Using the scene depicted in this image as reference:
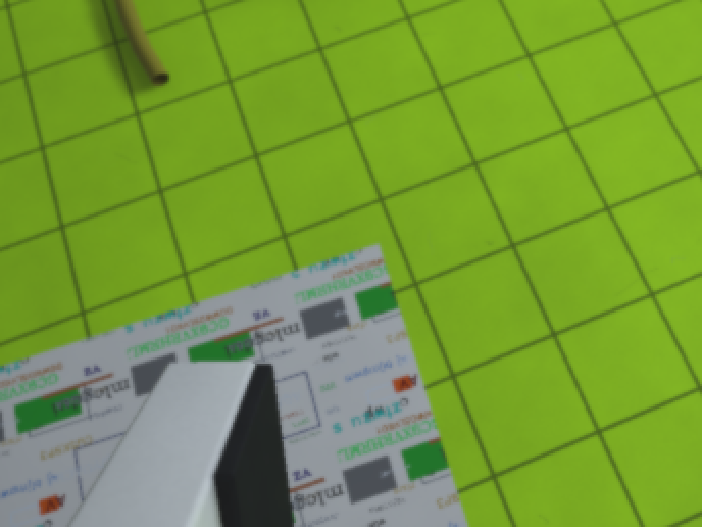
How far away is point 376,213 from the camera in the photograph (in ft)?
1.348

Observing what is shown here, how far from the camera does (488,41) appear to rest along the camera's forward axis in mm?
434

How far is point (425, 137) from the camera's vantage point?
16.56 inches

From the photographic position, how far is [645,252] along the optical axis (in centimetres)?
38.5

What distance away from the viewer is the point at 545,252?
0.392 metres

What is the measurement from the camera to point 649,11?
428 mm
